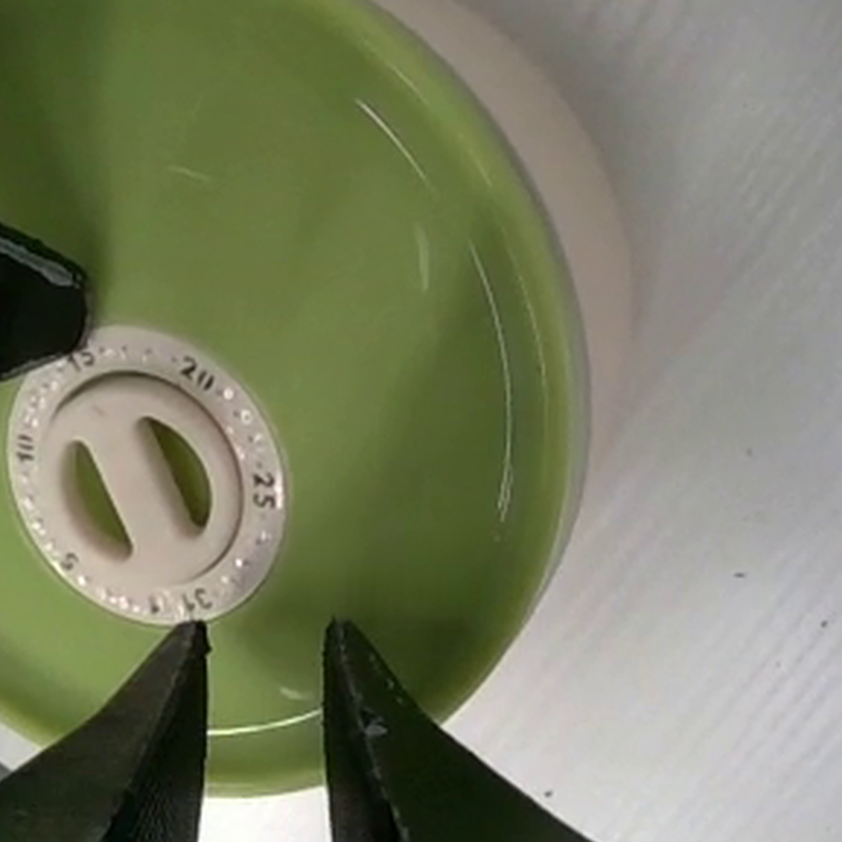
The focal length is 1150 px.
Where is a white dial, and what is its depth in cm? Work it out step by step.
Position in the image: (147, 479)
Opposite edges: (70, 358), (233, 607)
Size in the image = √((233 − 70)² + (607 − 358)²) = 298 px
Actual size ≈ 4.0 cm
Depth = focal length × actual size ÷ size in the image = 1150 × 4.0 ÷ 298 = 15.4 cm
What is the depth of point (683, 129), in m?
0.176
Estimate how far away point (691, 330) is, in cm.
18.6
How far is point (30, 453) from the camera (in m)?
0.160
